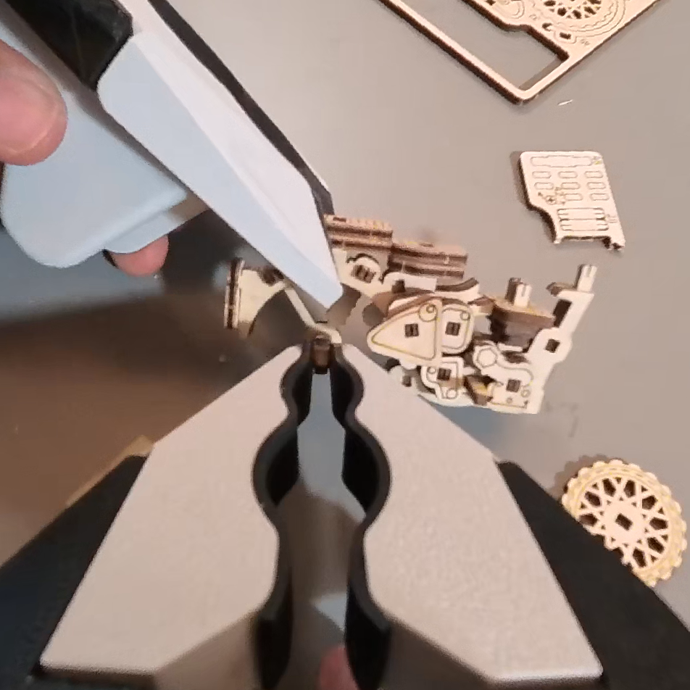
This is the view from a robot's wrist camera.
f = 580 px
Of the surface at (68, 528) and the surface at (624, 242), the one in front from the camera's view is the surface at (68, 528).
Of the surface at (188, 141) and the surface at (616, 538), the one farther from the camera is the surface at (616, 538).
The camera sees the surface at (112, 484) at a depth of nine centimetres.
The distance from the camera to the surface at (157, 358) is seventeen centimetres.
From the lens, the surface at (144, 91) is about eleven centimetres away.
